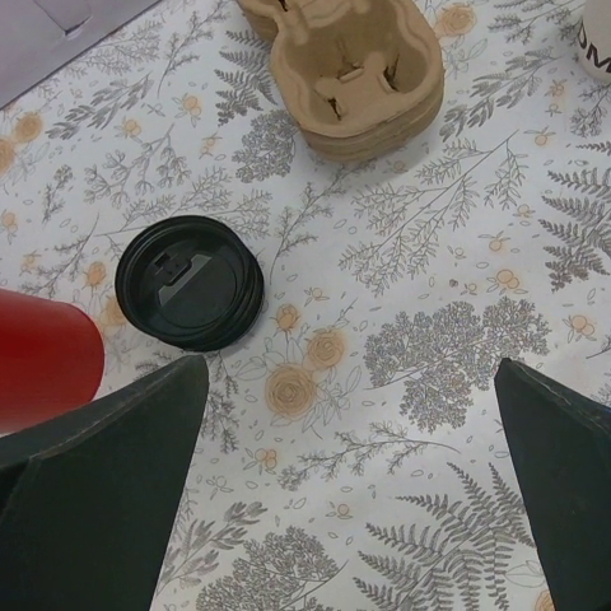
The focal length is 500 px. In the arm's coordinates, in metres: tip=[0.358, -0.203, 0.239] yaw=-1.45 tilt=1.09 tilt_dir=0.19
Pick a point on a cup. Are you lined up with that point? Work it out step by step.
Cup: pixel (31, 350)
Going straight down, the gripper lands at: (398, 396)
Error right in the picture ~ -0.240 m
Error up in the picture ~ 0.027 m
Picture right, in the arm's axes = (cos(yaw), sin(yaw)) = (cos(-1.45), sin(-1.45)) = (0.121, -0.993)
Picture up, in the arm's axes = (-sin(yaw), cos(yaw)) = (0.993, 0.121)
Move = error right * picture right + error up * picture up = -0.240 * (0.121, -0.993) + 0.027 * (0.993, 0.121) = (-0.002, 0.242) m
New position = tip + move = (0.358, -0.203) + (-0.002, 0.242) = (0.356, 0.039) m
Length of the move = sqrt((-0.002)**2 + 0.242**2) = 0.242 m
Lined up (within 0.02 m)? 0.242 >= 0.02, so no
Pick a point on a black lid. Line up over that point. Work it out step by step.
Black lid: pixel (190, 283)
Going straight down, the gripper lands at: (398, 396)
Error right in the picture ~ -0.143 m
Error up in the picture ~ 0.077 m
Picture right, in the arm's axes = (cos(yaw), sin(yaw)) = (cos(-1.45), sin(-1.45)) = (0.121, -0.993)
Picture up, in the arm's axes = (-sin(yaw), cos(yaw)) = (0.993, 0.121)
Move = error right * picture right + error up * picture up = -0.143 * (0.121, -0.993) + 0.077 * (0.993, 0.121) = (0.059, 0.151) m
New position = tip + move = (0.358, -0.203) + (0.059, 0.151) = (0.417, -0.052) m
Length of the move = sqrt(0.059**2 + 0.151**2) = 0.162 m
Lined up before the move (within 0.02 m)? 0.162 >= 0.02, so no
